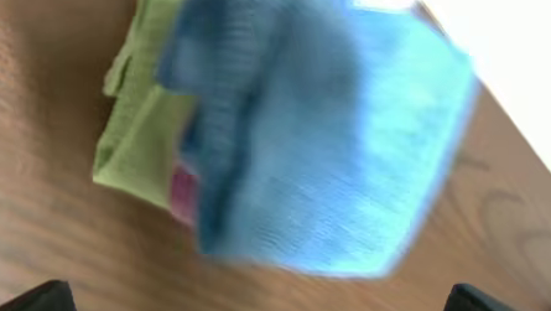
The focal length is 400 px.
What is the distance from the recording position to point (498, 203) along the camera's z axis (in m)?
0.460

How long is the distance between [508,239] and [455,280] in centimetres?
11.5

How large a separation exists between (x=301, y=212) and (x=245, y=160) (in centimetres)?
2.6

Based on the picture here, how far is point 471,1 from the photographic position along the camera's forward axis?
0.368 m

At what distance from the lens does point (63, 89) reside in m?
0.187

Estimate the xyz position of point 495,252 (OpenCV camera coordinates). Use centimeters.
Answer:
(24.8, 10.9, 46.3)

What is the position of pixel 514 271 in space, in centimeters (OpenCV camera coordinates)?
(28.8, 14.1, 49.5)

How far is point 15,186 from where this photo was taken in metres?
0.177

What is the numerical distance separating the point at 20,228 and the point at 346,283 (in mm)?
230

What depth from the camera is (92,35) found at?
19.4 centimetres

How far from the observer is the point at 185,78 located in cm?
15.3

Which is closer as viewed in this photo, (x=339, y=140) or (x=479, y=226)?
(x=339, y=140)

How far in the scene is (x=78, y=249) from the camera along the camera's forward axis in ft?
0.642

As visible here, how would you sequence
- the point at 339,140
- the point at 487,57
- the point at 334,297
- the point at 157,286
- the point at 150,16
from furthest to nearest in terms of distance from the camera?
the point at 487,57
the point at 334,297
the point at 157,286
the point at 150,16
the point at 339,140

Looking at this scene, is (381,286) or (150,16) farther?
(381,286)

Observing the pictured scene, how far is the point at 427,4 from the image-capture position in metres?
0.359

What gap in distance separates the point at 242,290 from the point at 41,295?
0.187 m

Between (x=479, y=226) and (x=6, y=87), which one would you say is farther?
(x=479, y=226)

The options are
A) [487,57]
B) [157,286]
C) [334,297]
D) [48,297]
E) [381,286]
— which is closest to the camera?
[48,297]

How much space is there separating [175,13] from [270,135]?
0.105 meters

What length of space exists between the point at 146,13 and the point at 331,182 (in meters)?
0.131

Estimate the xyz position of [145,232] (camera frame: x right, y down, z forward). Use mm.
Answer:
(-71, 42, 216)

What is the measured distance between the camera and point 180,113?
0.198 m
